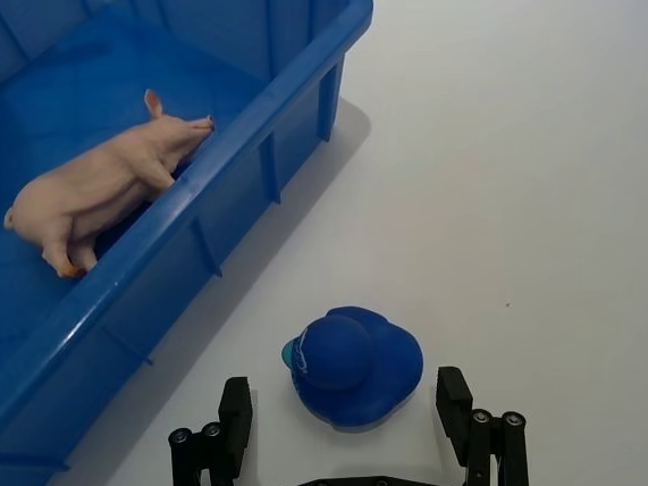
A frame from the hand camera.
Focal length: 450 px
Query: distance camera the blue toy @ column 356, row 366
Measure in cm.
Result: Maybe 15.5 centimeters.
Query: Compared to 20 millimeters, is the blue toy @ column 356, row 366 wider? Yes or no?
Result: yes
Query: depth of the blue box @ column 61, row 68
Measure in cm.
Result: Roughly 24.0 centimeters.
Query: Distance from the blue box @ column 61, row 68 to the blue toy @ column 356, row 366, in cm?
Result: Straight line: 22.7 centimeters.
